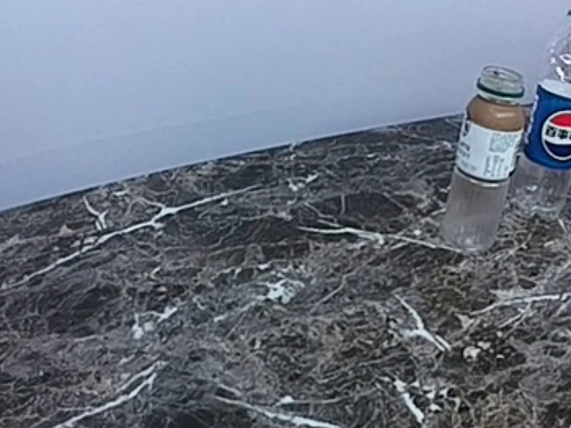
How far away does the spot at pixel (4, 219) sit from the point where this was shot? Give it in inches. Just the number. 21.0
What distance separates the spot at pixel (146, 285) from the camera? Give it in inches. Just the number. 17.8
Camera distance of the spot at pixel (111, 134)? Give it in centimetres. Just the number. 60.7
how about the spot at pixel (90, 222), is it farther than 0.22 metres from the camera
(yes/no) yes
